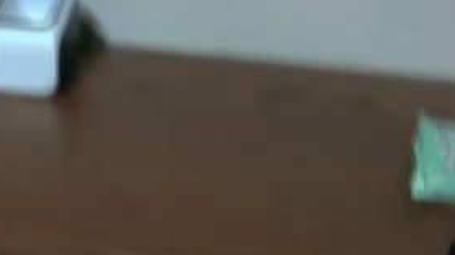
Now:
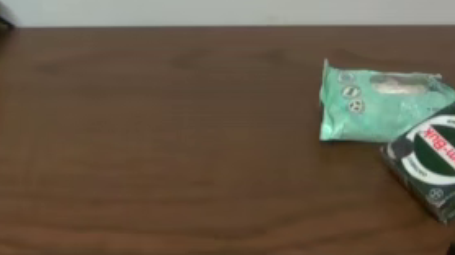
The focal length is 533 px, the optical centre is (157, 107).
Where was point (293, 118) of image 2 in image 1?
[382, 170]
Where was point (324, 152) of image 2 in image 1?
[414, 211]
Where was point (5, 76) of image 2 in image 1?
[94, 91]
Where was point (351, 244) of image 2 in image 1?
out of view
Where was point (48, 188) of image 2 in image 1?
[130, 210]
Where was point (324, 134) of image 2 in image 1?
[416, 193]
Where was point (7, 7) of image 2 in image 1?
[101, 24]
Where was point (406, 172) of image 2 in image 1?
out of view
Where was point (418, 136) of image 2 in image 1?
out of view
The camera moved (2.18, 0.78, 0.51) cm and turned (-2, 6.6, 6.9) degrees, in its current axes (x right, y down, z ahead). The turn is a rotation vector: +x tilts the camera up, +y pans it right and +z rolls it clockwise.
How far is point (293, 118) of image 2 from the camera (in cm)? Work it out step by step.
Match in image 1: (382, 170)
Lens distortion: small
Corrected for the turn = (382, 170) rotated by (2, -6.6, -6.9) degrees = (317, 126)
Disparity in x = 317 - 293 = 24 px
Pixels from centre = 317 - 157 = 160 px
Depth = (focal length × move right - pixels from centre × move ahead) / disparity = (533 × 2.18 - 160 × 0.51) / 24 = (1161.94 - 81.6) / 24 = 1080.34 / 24 = 45.0 cm
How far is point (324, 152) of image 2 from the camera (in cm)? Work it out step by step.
Match in image 1: (414, 211)
Lens distortion: small
Corrected for the turn = (414, 211) rotated by (2, -6.6, -6.9) degrees = (350, 161)
Disparity in x = 350 - 324 = 26 px
Pixels from centre = 350 - 157 = 193 px
Depth = (focal length × move right - pixels from centre × move ahead) / disparity = (533 × 2.18 - 193 × 0.51) / 26 = (1161.94 - 98.43) / 26 = 1063.51 / 26 = 40.9 cm
